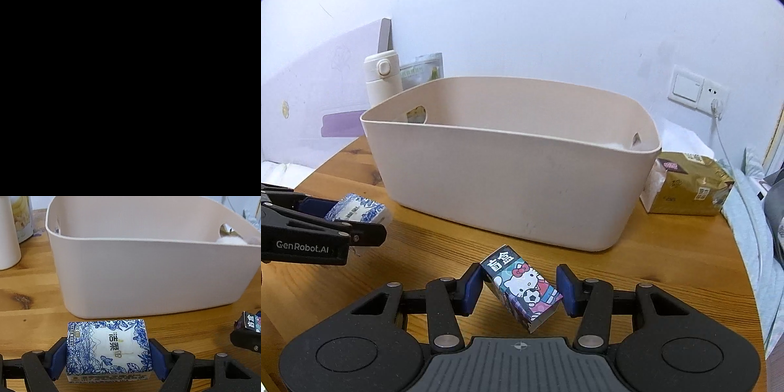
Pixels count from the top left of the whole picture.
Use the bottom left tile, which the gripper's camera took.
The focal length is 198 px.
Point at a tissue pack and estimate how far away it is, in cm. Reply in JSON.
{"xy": [109, 349], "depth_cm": 13.2}
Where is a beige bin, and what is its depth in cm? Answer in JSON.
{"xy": [152, 270], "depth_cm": 18.2}
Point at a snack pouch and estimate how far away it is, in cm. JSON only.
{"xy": [22, 204], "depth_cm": 35.8}
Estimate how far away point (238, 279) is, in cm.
21.9
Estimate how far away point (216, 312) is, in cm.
26.4
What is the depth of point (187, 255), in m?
0.172
